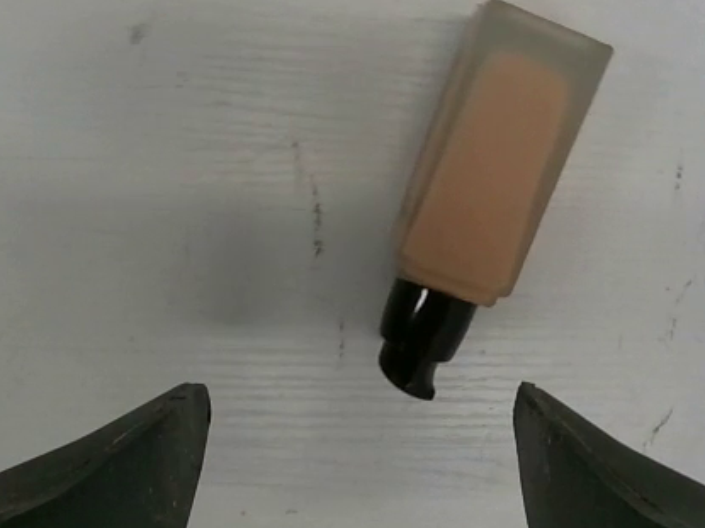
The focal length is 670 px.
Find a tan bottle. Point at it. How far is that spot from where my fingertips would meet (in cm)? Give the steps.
Where the fingertips would meet: pixel (359, 403), depth ≈ 14.9 cm
Tan bottle: pixel (525, 77), depth ≈ 15.1 cm
Ahead = object depth - fingertip depth = 15.1 - 14.9 = 0.2 cm
Right of the fingertips ≈ 3.8 cm
Down from the fingertips ≈ -7.4 cm
Straight-line distance = √(ahead² + right² + down²) = √(0.2² + 3.8² + (-7.4)²) = 8.3 cm
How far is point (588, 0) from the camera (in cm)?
17.7
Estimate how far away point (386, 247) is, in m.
0.194
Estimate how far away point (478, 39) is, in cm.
15.2
